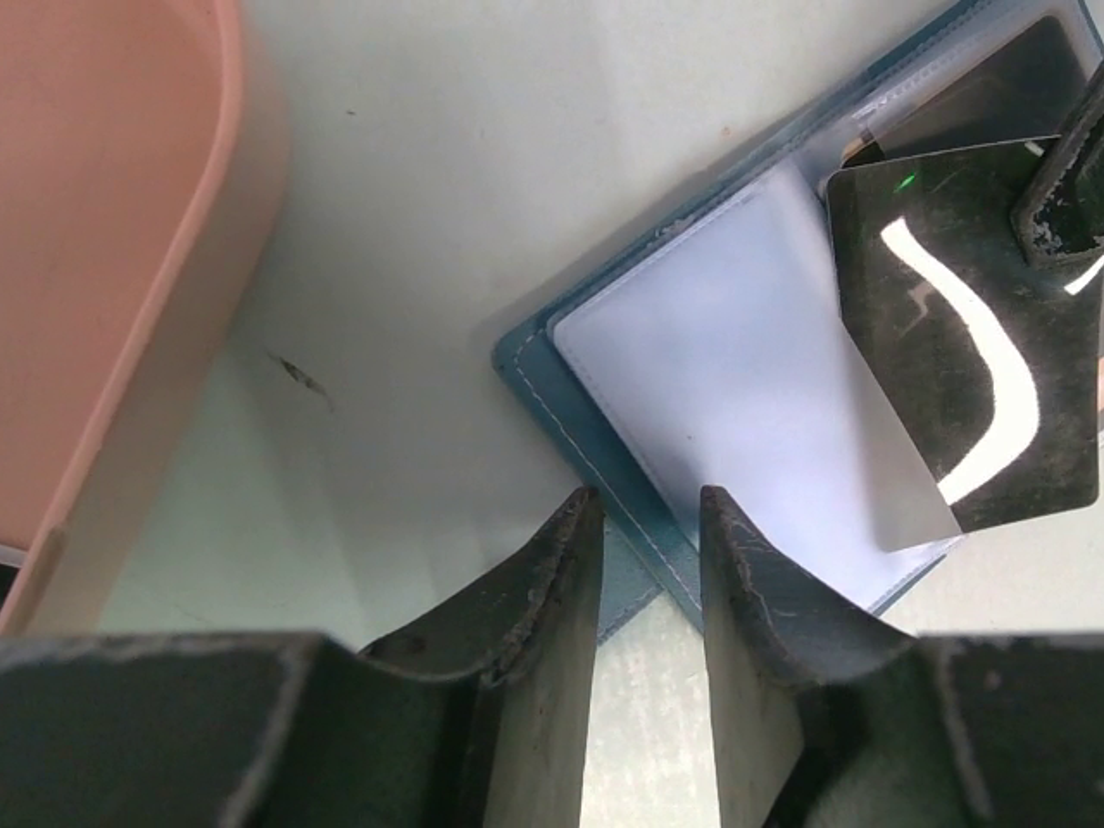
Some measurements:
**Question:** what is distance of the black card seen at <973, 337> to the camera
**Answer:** That's 155 millimeters.

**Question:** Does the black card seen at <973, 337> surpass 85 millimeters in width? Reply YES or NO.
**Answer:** NO

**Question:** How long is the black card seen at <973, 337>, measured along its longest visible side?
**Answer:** That's around 83 millimeters.

